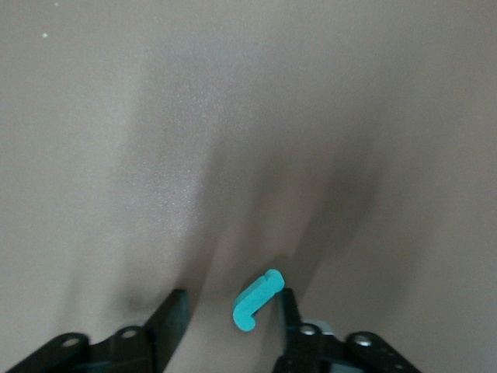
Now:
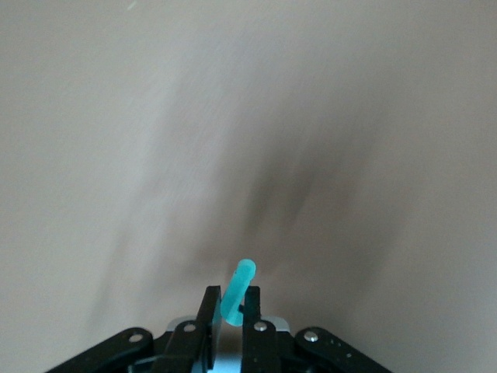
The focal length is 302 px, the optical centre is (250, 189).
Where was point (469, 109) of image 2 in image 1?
[472, 147]
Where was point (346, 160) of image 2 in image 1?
[324, 215]
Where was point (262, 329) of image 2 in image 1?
on the gripper
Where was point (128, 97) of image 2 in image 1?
[48, 150]
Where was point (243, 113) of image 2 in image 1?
[192, 163]
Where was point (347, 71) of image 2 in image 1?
[320, 107]
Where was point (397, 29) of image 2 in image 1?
[379, 54]
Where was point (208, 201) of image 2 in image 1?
[155, 272]
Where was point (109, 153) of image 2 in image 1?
[27, 219]
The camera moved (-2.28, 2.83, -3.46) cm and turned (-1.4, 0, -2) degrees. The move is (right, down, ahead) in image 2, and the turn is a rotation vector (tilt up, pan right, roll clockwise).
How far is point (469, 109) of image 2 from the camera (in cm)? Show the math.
Same point in image 1: (472, 147)
Lens distortion: small
Corrected for the turn = (472, 147) rotated by (1.4, 0, 2) degrees = (474, 147)
Parallax in y = 147 − 109 = 38 px
Pixels from centre = 147 − 189 = -42 px
Depth = (focal length × move down − pixels from centre × move ahead) / parallax = (302 × 2.83 − (-42) × (-3.46)) / 38 = (854.66 − 145.32) / 38 = 709.34 / 38 = 18.7 cm
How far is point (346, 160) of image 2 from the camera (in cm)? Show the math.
Same point in image 1: (324, 215)
Lens distortion: small
Corrected for the turn = (324, 215) rotated by (1.4, 0, 2) degrees = (323, 210)
Parallax in y = 210 − 160 = 50 px
Pixels from centre = 210 − 189 = 21 px
Depth = (focal length × move down − pixels from centre × move ahead) / parallax = (302 × 2.83 − 21 × (-3.46)) / 50 = (854.66 − (-72.66)) / 50 = 927.32 / 50 = 18.5 cm
